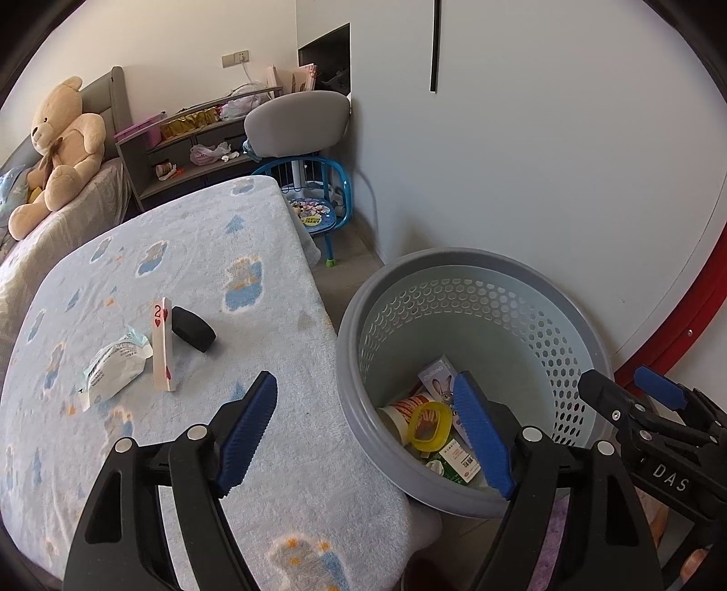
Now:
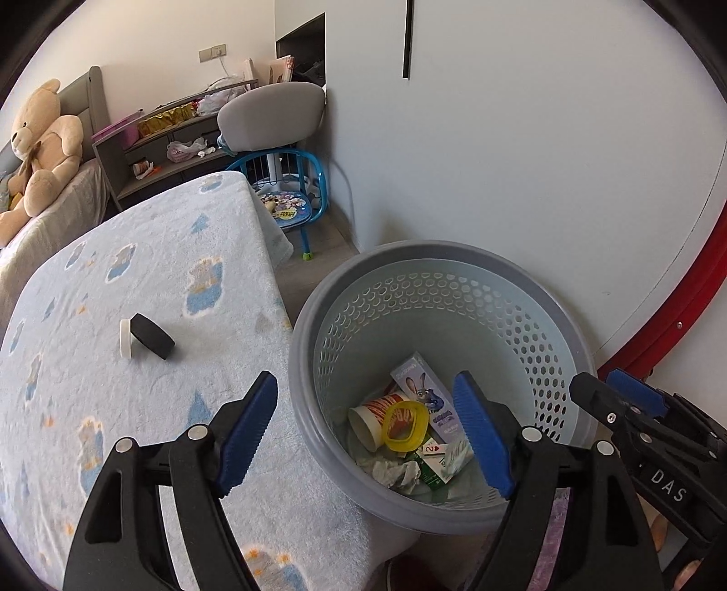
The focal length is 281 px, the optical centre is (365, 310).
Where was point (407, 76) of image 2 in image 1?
[434, 89]
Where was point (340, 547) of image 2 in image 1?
[380, 533]
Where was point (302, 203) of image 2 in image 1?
[327, 211]
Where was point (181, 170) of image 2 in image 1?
[204, 173]
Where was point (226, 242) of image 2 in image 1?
[263, 243]
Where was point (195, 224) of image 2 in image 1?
[229, 224]
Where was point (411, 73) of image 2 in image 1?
[438, 87]
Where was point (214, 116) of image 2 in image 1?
[238, 121]
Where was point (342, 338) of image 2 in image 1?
[378, 338]
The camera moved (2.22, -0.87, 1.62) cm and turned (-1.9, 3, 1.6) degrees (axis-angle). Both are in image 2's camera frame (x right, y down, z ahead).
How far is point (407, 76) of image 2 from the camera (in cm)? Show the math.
In image 1: (434, 89)
Lens distortion: too large to triangulate
Depth ≈ 38.2 cm
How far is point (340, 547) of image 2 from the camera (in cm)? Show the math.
In image 1: (380, 533)
Lens distortion: too large to triangulate
Depth ≈ 12.9 cm
